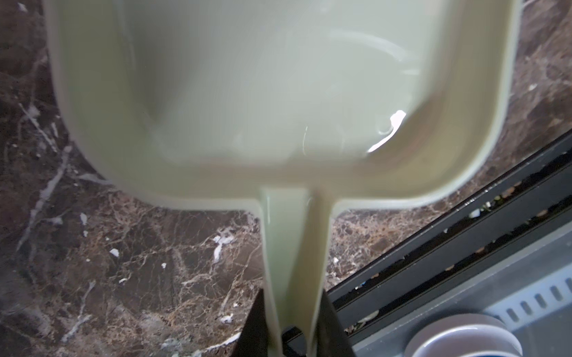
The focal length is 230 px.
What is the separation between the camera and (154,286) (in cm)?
19.0

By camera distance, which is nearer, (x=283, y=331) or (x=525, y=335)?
(x=283, y=331)

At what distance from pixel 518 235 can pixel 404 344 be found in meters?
0.121

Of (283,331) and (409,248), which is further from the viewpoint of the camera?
(409,248)

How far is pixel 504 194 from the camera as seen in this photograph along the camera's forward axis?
15.2 centimetres

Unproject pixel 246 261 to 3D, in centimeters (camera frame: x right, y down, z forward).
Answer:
(-3.0, 5.8, 17.7)

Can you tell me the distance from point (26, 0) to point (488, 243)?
1.024 ft

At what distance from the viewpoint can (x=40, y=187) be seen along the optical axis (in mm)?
161

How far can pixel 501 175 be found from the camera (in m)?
0.144

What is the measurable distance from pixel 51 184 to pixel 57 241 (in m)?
0.046

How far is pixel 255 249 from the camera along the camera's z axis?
0.172 meters

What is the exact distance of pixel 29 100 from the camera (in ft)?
0.456

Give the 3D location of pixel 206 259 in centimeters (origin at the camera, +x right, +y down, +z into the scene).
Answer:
(-6.0, 5.7, 17.8)

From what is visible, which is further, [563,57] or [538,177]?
[538,177]

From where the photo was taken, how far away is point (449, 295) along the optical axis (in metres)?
0.178

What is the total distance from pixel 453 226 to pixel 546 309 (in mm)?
106

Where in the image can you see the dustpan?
(272, 77)

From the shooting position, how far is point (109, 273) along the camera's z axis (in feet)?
0.612
